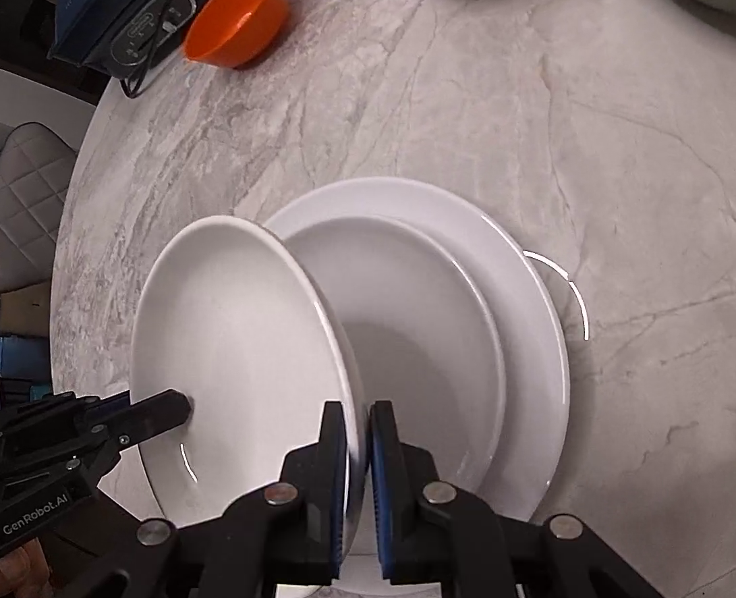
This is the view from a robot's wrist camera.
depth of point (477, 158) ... 8 inches
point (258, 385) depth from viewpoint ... 6 inches
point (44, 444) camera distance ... 6 inches
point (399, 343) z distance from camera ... 8 inches
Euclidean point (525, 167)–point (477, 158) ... 1 inch
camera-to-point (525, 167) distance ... 8 inches
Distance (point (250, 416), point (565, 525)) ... 5 inches
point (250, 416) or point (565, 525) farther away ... point (250, 416)
